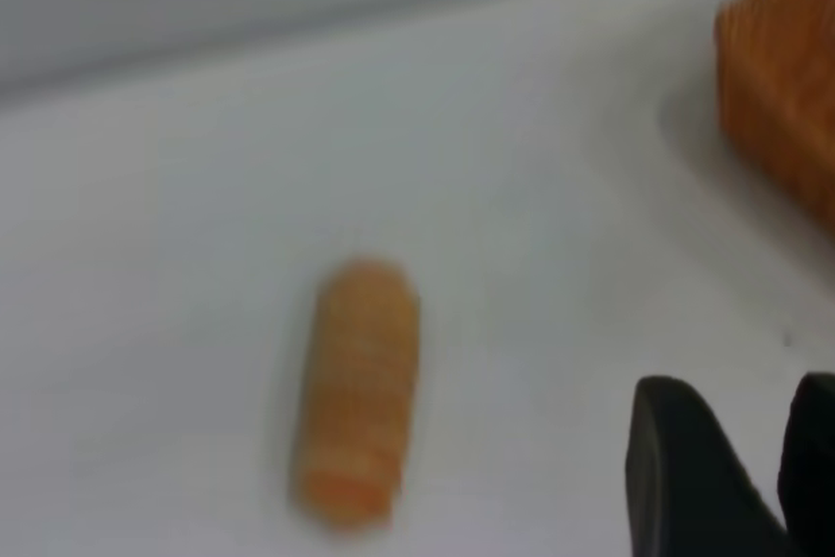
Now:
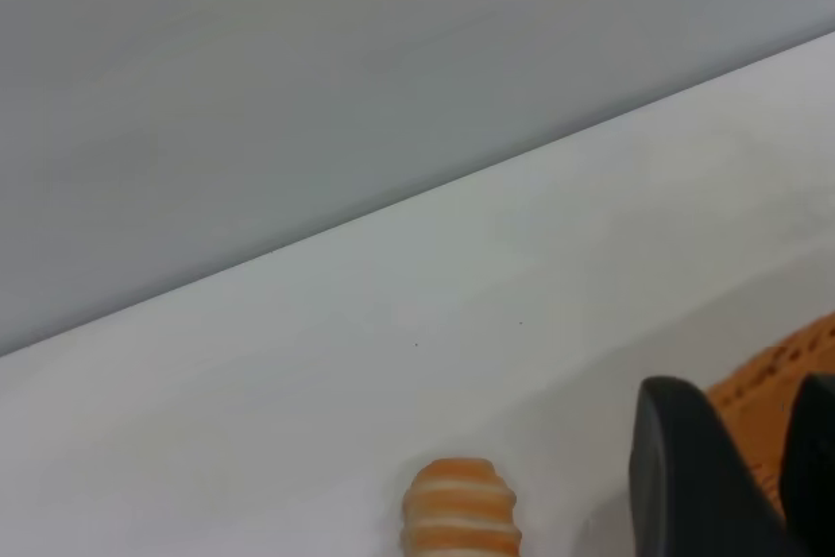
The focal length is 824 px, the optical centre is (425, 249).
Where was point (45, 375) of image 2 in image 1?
out of view
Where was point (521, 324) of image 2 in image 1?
[453, 161]
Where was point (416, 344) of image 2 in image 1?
[349, 167]
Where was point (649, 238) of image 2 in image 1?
[587, 100]
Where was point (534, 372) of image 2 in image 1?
[458, 205]
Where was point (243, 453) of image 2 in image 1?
[170, 240]
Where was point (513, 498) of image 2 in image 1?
[419, 301]
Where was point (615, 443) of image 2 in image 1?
[523, 272]
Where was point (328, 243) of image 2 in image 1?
[277, 66]
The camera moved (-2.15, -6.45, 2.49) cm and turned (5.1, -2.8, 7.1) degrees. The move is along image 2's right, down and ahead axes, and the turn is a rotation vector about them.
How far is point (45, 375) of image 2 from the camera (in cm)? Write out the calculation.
In image 1: out of view, so can't triangulate
Depth ≈ 54.9 cm
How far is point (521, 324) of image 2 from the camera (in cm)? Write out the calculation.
In image 1: (453, 161)
Lens distortion: small
With the camera's turn undone = (453, 161) rotated by (-5.1, 2.8, -7.1) degrees = (487, 229)
Disparity in y = 229 − 324 = -95 px
Pixels from centre = 229 − 249 = -20 px
Depth = (focal length × move down − pixels from centre × move ahead) ÷ disparity = (824 × (-6.45) − (-20) × 2.49) ÷ (-95) = (-5314.8 − (-49.8)) ÷ (-95) = -5265 ÷ (-95) = 55.4 cm
